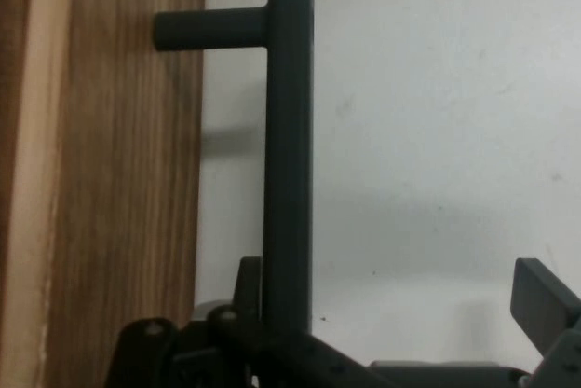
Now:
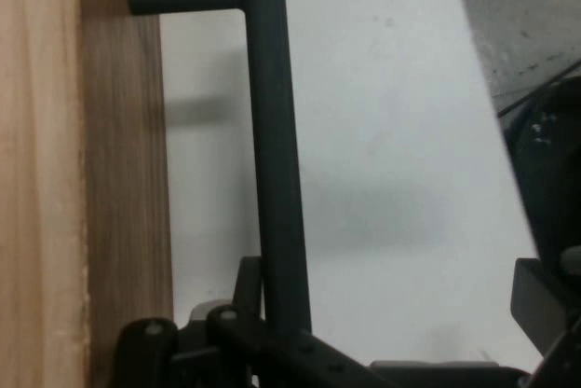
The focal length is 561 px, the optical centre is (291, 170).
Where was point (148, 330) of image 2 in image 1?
on the gripper
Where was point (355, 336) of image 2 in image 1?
out of view
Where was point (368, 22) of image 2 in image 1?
out of view
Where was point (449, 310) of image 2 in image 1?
out of view
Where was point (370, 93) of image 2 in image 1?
out of view
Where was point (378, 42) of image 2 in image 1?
out of view
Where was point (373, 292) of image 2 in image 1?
out of view
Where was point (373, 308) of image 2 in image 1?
out of view
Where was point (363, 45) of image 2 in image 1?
out of view
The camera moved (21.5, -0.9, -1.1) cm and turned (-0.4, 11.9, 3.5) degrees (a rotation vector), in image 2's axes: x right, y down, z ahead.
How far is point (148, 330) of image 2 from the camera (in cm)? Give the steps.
Match in image 1: it moves with the camera, so can't triangulate
Estimated depth ≈ 12.1 cm
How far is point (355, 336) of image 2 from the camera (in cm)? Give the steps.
Match in image 1: out of view, so can't triangulate
Estimated depth ≈ 24.5 cm
